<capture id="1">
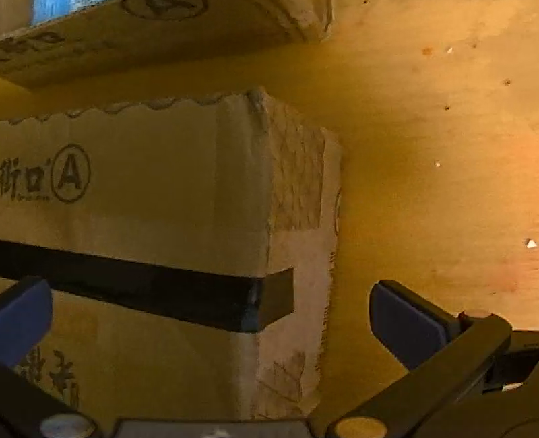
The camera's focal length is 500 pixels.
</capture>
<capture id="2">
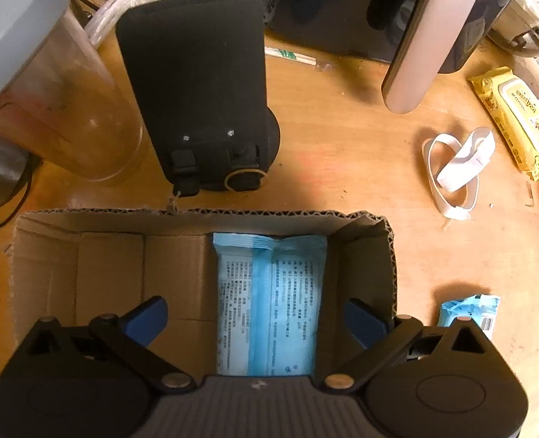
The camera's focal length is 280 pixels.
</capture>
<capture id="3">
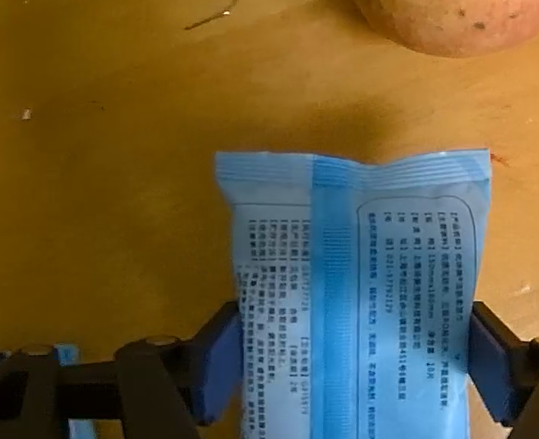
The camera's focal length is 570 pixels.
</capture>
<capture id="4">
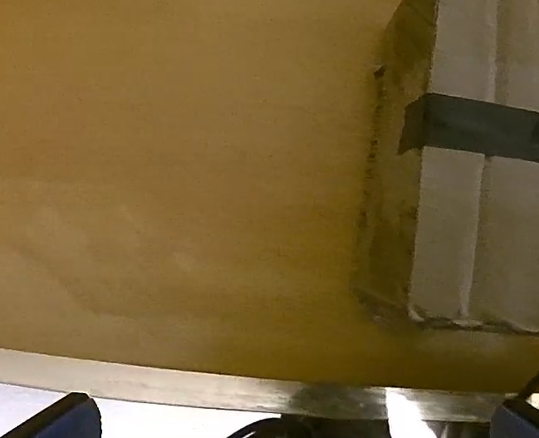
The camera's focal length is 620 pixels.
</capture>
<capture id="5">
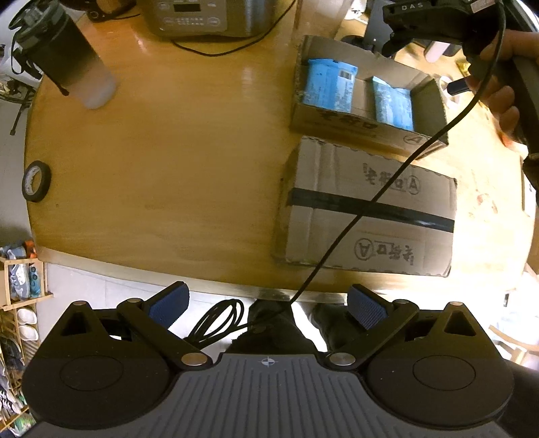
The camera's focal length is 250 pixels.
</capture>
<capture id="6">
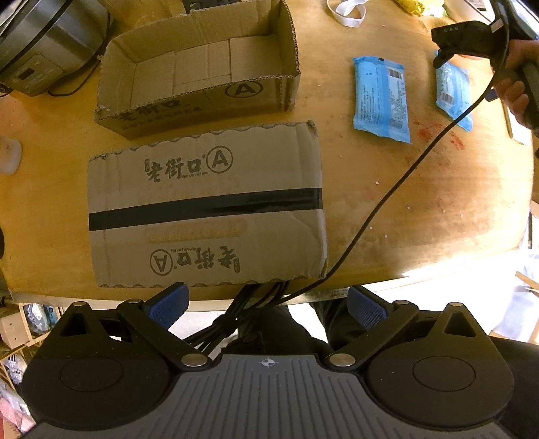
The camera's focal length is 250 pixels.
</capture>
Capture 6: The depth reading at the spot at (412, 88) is two hundred seventy-six millimetres.
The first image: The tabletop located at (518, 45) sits one hundred ninety-five millimetres from the camera.
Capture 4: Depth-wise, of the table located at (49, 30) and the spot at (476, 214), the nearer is the spot at (476, 214).
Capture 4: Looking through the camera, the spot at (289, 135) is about two hundred eighty millimetres away.
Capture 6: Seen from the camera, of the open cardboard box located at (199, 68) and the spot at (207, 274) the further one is the open cardboard box located at (199, 68).
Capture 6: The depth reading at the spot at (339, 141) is two hundred eighty-three millimetres.
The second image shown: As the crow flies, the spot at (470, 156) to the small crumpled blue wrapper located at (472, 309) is one hundred thirty-nine millimetres.
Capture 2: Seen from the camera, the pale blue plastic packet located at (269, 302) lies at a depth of one hundred seventy millimetres.
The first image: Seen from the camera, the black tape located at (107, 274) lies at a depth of one hundred fifty-eight millimetres.
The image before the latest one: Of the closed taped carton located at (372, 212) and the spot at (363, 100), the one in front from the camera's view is the closed taped carton located at (372, 212).
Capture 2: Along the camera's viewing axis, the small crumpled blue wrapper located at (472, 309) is one hundred eighty-five millimetres out.
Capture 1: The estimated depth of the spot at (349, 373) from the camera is two hundred twenty-one millimetres.
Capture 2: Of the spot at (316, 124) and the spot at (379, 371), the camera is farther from the spot at (316, 124).
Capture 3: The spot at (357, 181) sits one hundred forty millimetres from the camera.
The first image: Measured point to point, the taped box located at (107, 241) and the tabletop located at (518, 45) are one hundred eighty-eight millimetres apart.
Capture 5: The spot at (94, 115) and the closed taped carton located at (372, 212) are four hundred thirty-eight millimetres apart.
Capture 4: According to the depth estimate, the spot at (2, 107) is two hundred eighty-one millimetres from the camera.
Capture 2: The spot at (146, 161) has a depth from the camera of two hundred fourteen millimetres.
